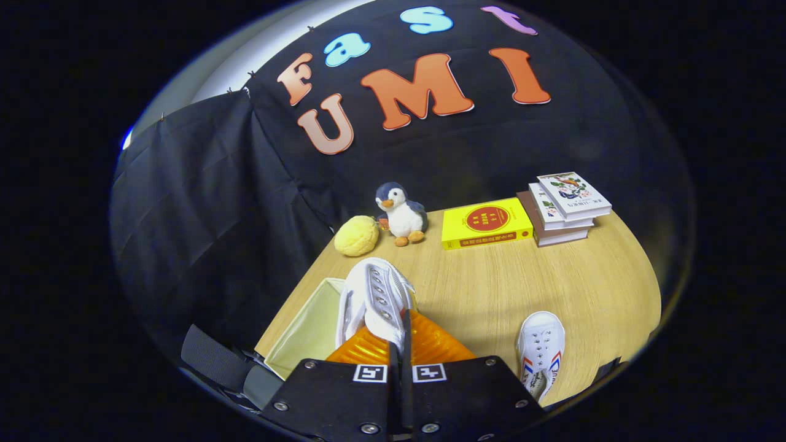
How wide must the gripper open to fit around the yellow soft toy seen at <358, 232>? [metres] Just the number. 0.151
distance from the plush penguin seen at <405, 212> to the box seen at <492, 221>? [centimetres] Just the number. 27.0
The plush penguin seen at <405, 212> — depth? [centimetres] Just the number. 63.3
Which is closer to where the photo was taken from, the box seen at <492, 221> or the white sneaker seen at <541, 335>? white sneaker
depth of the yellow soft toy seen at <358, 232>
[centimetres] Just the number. 66.1
